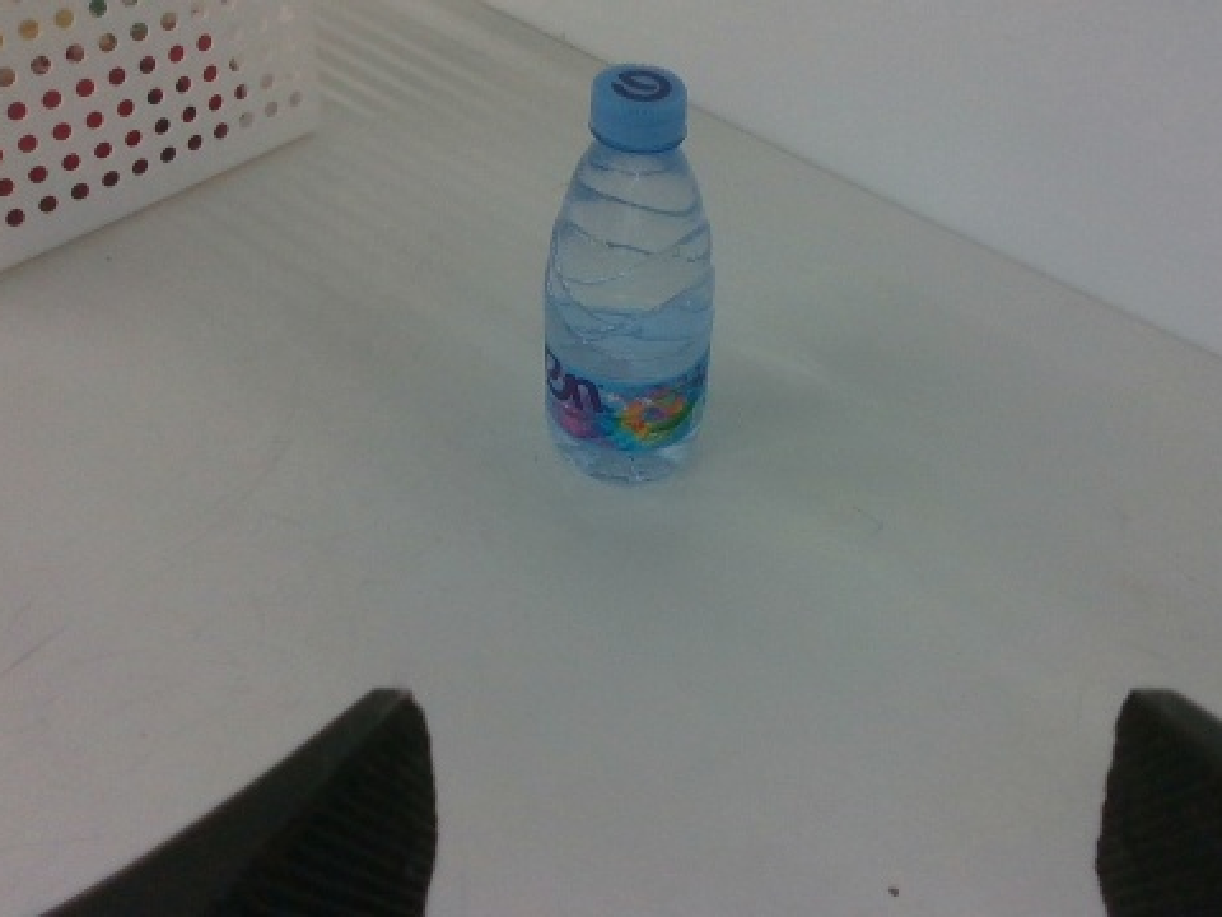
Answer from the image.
The 3D distance between the bottle at column 632, row 289 and the dustbin at column 77, row 115 comes to 311mm.
Looking at the bottle and the dustbin, the one further back is the dustbin.
The bottle has a width of 62mm.
